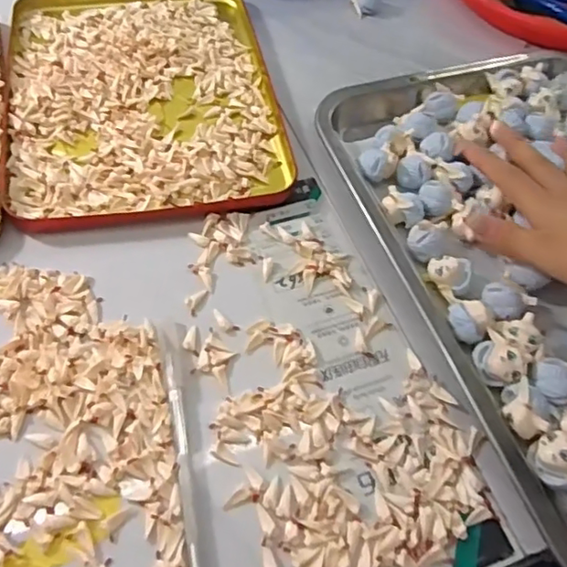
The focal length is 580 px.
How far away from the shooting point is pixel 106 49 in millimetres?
442

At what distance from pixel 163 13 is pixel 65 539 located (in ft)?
1.334

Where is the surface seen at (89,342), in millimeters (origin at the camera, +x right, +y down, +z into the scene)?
(-113, 32, 335)

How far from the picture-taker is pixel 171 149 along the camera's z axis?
0.407 meters

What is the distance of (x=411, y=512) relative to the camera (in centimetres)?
31.7

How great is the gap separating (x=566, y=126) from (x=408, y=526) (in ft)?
1.042

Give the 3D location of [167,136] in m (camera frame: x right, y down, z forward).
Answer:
(-0.086, -0.110, 0.412)

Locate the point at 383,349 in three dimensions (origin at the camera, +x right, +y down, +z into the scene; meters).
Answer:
(0.058, 0.036, 0.362)

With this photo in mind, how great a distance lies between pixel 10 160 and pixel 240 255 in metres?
0.173

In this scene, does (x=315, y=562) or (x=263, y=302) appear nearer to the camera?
(x=315, y=562)

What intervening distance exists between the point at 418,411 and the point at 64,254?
0.762ft

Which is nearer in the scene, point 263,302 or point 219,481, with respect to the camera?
point 219,481

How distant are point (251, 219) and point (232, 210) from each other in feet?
0.046

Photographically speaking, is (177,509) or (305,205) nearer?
(177,509)

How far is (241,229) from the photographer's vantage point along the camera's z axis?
1.269 ft

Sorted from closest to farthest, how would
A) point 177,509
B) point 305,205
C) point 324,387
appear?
point 177,509 < point 324,387 < point 305,205

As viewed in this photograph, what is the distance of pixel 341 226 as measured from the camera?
1.317ft

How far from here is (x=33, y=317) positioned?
13.25 inches

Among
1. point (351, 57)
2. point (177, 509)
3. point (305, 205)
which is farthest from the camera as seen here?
point (351, 57)

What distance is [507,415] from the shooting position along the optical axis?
1.090 feet

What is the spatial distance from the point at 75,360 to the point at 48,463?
0.053 metres

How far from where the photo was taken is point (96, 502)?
0.299 meters

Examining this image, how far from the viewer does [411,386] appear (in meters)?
0.351
